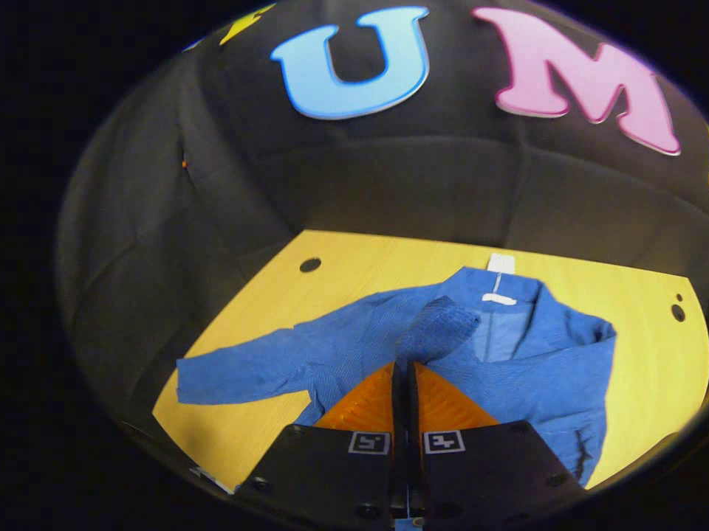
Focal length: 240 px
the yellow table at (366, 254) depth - 54.9 centimetres
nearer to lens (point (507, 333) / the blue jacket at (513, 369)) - the blue jacket at (513, 369)
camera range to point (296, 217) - 67.2 centimetres
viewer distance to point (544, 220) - 34.5 centimetres
